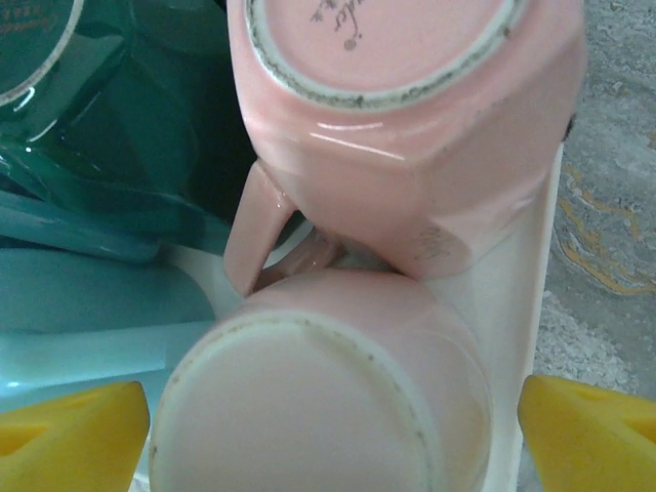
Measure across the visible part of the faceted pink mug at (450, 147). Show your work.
Physical size ≈ 6.0 cm
Opposite edges: (254, 147), (557, 147)
Apparent size = 557 − 254 = 303 px
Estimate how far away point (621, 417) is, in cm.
6.9
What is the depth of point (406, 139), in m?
0.062
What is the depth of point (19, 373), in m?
0.100
